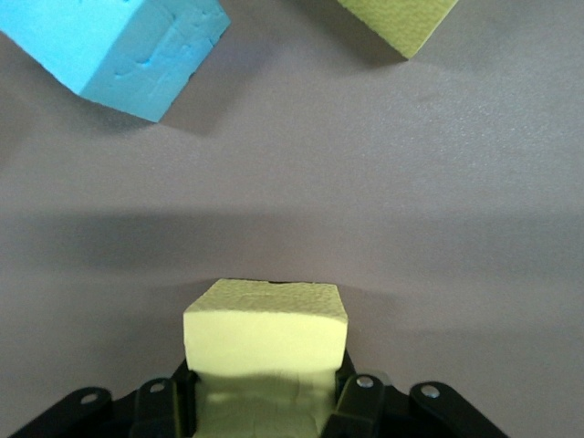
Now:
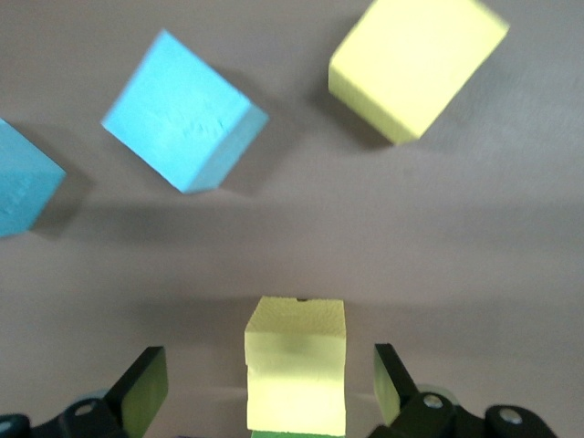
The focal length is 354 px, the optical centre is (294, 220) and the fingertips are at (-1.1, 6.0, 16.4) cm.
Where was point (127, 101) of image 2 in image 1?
out of view
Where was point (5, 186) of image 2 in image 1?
out of view
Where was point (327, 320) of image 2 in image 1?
[315, 301]
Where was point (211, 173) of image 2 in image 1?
[134, 80]
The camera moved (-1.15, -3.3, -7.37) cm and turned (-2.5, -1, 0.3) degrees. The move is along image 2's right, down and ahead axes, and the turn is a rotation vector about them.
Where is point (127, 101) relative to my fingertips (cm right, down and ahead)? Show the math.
Same point in image 1: out of view, so can't triangulate
Depth ~ 18.9 cm
Right of the camera = (x - centre x) * depth / focal length = (127 - 294) * 18.9 / 354 = -8.9 cm
Down from the camera = (y - centre y) * depth / focal length = (101 - 220) * 18.9 / 354 = -6.4 cm
Offset = (right, down, depth) - fingertips = (-8.9, -6.4, 18.9) - (-1.1, 6.0, 16.4) = (-7.8, -12.4, 2.5) cm
Is that point where the fingertips would close? no
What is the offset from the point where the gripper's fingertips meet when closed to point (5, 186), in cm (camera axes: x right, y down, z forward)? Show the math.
Same point in image 1: out of view, so can't triangulate
Depth ~ 21.9 cm
Right of the camera ~ -18.1 cm
Down from the camera ~ -2.1 cm
Offset = (right, down, depth) - fingertips = (-18.1, -2.1, 21.9) - (-1.1, 6.0, 16.4) = (-17.0, -8.1, 5.5) cm
Is that point where the fingertips would close? no
